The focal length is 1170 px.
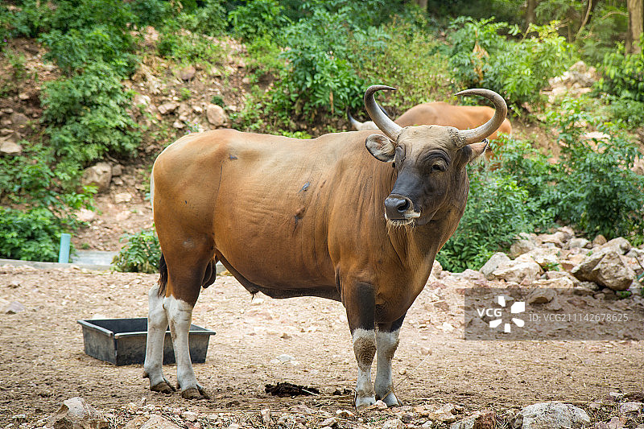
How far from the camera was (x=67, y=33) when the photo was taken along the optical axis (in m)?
25.0

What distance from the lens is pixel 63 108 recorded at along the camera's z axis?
894 inches

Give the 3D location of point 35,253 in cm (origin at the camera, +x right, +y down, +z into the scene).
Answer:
(-447, 60, 1816)

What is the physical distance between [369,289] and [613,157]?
40.1ft

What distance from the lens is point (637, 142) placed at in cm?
2647

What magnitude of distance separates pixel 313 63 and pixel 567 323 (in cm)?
1238

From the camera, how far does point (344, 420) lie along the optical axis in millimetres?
6777

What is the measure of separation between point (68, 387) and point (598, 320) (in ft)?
23.5

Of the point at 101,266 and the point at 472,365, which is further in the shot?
the point at 101,266

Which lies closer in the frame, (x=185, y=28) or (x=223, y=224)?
(x=223, y=224)

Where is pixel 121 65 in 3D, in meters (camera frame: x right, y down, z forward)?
(-4.27, -3.17, 24.83)

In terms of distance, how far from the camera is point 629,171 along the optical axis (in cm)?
1861

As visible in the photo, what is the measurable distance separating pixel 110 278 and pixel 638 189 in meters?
8.46

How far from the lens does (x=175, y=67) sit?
2680cm

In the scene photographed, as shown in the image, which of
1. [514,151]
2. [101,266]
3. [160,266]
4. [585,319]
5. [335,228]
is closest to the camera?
[335,228]

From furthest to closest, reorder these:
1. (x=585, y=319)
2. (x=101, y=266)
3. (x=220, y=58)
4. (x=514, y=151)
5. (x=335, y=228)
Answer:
(x=220, y=58), (x=514, y=151), (x=101, y=266), (x=585, y=319), (x=335, y=228)

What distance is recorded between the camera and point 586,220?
19.5m

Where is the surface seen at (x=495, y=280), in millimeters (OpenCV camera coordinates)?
(2285, 869, 15367)

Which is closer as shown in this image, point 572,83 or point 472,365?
point 472,365

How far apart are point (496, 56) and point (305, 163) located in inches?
742

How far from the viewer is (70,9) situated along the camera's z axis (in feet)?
85.0

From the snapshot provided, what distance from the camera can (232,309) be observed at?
47.6ft

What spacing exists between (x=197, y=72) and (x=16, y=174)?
6961mm
